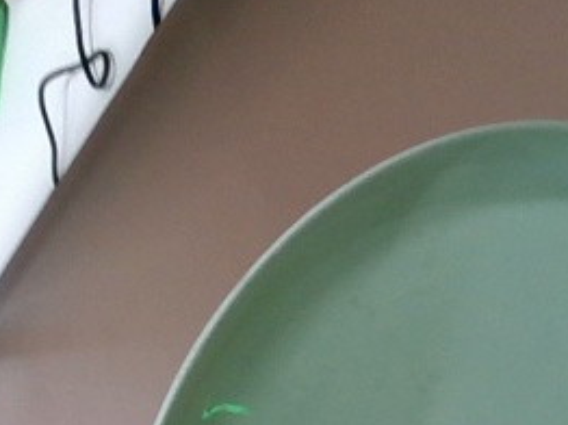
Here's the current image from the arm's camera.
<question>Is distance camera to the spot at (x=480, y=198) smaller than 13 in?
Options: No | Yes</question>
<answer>Yes</answer>
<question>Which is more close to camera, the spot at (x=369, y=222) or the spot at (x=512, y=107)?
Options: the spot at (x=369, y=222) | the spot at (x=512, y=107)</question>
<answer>the spot at (x=369, y=222)</answer>
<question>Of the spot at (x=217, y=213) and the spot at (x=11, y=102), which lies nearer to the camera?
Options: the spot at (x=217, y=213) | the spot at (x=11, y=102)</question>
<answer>the spot at (x=217, y=213)</answer>
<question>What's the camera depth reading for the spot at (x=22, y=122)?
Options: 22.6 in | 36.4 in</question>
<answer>36.4 in</answer>
